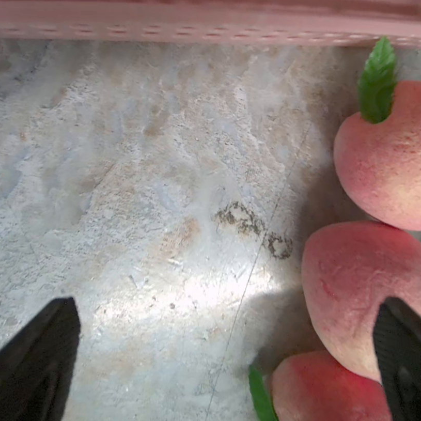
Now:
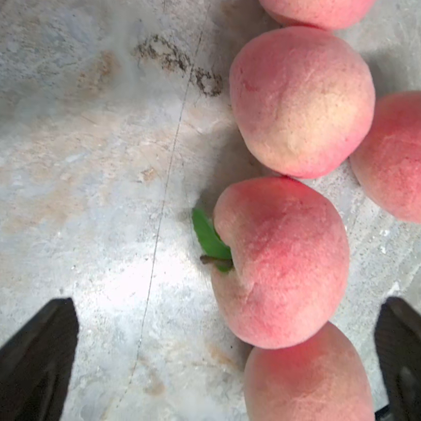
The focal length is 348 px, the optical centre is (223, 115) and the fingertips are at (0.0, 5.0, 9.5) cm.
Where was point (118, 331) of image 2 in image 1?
out of view
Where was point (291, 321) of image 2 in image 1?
out of view
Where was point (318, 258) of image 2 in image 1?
out of view
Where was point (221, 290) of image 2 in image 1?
out of view
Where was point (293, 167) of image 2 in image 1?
[362, 375]
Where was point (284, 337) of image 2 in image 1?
out of view
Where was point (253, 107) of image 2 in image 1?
[330, 312]
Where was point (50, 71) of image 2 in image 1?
[137, 236]
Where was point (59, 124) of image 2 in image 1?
[138, 284]
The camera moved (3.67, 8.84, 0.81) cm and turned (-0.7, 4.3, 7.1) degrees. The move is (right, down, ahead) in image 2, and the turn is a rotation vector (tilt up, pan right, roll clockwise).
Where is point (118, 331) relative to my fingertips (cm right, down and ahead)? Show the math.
In image 1: out of view, so can't triangulate
Depth by eye: about 20.2 cm
Right of the camera: about -6.1 cm
Down from the camera: about 11.7 cm
From the fingertips = (right, down, depth) - fingertips = (-6.1, 11.7, 20.2) - (0.0, 5.0, 9.5) = (-6.1, 6.7, 10.7) cm
Between the fingers? no
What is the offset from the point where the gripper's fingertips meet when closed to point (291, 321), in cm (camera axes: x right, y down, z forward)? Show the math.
In image 1: out of view, so can't triangulate
Depth by eye: about 16.1 cm
Right of the camera: about 3.1 cm
Down from the camera: about 8.9 cm
From the fingertips = (right, down, depth) - fingertips = (3.1, 8.9, 16.1) - (0.0, 5.0, 9.5) = (3.1, 3.9, 6.6) cm
Between the fingers? no
